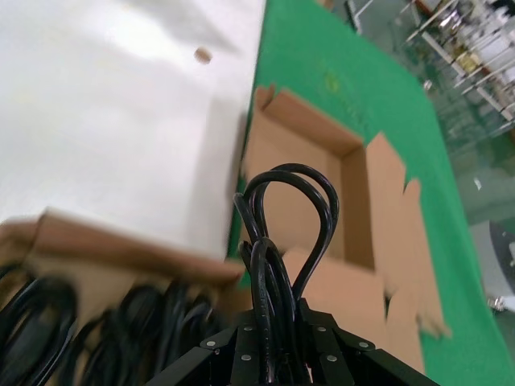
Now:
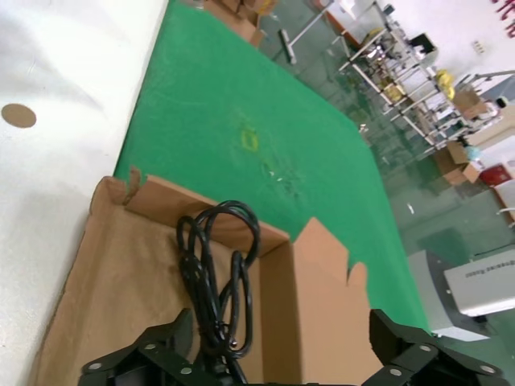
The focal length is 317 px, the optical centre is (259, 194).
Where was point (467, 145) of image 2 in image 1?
out of view
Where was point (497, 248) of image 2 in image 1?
out of view
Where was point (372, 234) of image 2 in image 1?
[427, 166]
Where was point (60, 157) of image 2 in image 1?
[225, 81]
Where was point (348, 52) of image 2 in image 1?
[418, 21]
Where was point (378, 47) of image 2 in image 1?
[453, 14]
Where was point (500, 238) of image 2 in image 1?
out of view
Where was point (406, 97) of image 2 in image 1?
[482, 67]
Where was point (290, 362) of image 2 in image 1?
[363, 212]
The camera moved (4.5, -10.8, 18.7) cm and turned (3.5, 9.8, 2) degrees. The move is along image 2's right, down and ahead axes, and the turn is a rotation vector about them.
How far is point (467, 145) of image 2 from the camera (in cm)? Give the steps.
Match in image 1: out of view, so can't triangulate
Depth ~ 489.0 cm
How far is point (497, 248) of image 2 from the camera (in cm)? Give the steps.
Match in image 1: out of view, so can't triangulate
Depth ~ 462.5 cm
